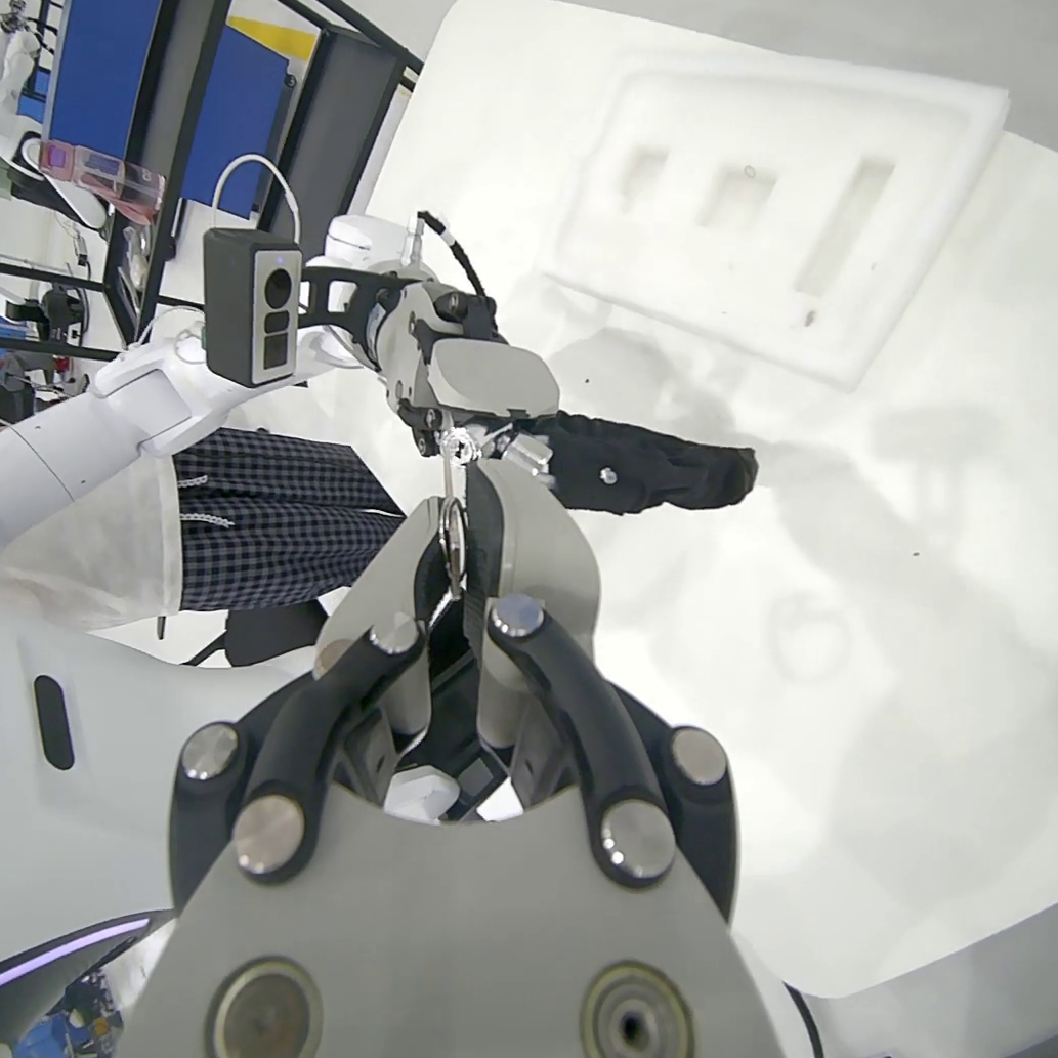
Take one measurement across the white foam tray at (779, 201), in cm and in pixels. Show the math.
Physical size ≈ 21.8 cm
Edge pixels: (715, 340), (819, 62)
Size in pixels = √((819 - 715)² + (340 - 62)²) = 297 px
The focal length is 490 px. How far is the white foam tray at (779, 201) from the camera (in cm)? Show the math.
Depth = focal length × physical size / size in pixels = 490 × 21.8 / 297 = 36.0 cm
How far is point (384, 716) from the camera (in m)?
0.078
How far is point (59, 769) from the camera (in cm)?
28.9
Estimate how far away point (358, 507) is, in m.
1.109
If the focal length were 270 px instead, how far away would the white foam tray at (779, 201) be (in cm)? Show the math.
Depth = focal length × physical size / size in pixels = 270 × 21.8 / 297 = 19.8 cm
